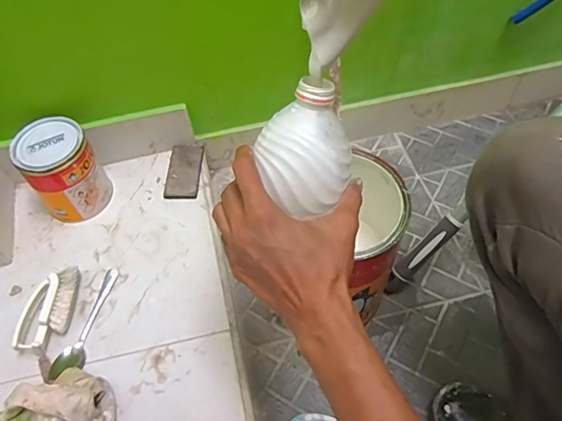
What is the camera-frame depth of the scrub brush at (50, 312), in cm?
65.9
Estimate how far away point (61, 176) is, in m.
0.691
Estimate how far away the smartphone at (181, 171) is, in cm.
80.8
